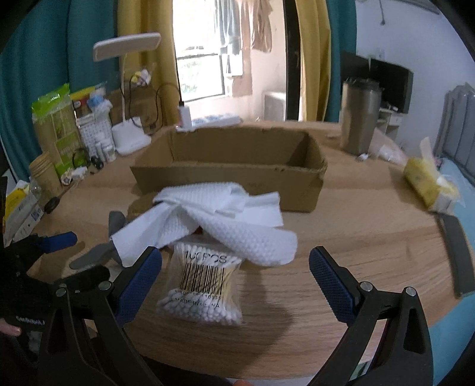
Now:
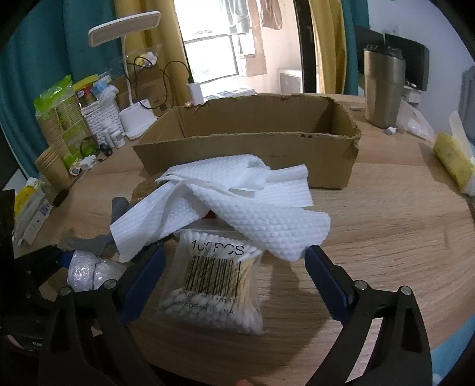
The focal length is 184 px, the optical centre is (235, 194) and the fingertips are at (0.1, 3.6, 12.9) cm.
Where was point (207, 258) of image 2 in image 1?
[197, 265]
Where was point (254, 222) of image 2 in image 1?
[236, 236]
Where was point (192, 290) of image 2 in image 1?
[186, 289]
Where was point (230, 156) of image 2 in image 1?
[216, 183]
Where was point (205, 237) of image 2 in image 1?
[195, 248]
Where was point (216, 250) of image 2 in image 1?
[205, 258]
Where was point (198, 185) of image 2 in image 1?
[191, 207]
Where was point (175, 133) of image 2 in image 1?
[165, 156]
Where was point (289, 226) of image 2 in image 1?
[263, 240]
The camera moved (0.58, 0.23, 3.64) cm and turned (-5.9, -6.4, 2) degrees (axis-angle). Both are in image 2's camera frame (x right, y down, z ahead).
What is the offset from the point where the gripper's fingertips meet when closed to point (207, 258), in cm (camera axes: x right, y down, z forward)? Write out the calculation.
Match in image 1: (197, 265)
Lens distortion: small
Corrected for the turn = (197, 265) rotated by (5.9, 6.4, -2) degrees = (221, 244)
Shift in x = 221 - 207 = 14 px
Pixels from centre = 221 - 235 = -14 px
Depth = (focal length * move right - pixels from centre * move ahead) / shift = (184 * 0.58 - (-14) * 3.64) / 14 = (106.72 - (-50.96)) / 14 = 157.68 / 14 = 11.3 cm
Right of the camera ~ -1.8 cm
Down from the camera ~ 4.2 cm
From the fingertips = (right, down, depth) - fingertips = (-1.8, 4.2, 11.3) - (0.1, 3.6, 12.9) = (-1.9, 0.6, -1.6) cm
Is that point where the fingertips would close? yes
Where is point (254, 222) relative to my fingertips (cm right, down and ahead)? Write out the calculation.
Match in image 1: (236, 236)
Lens distortion: small
Corrected for the turn = (236, 236) rotated by (5.9, 6.4, -2) degrees = (258, 216)
Shift in y = 216 - 222 = -6 px, too small to triangulate
Estimated depth ~ 11.7 cm
Right of the camera = (x - centre x) * depth / focal length = (254 - 235) * 11.7 / 184 = 1.2 cm
Down from the camera = (y - centre y) * depth / focal length = (222 - 194) * 11.7 / 184 = 1.8 cm
From the fingertips = (right, down, depth) - fingertips = (1.2, 1.8, 11.7) - (0.1, 3.6, 12.9) = (1.1, -1.8, -1.2) cm
Is that point where the fingertips would close? no
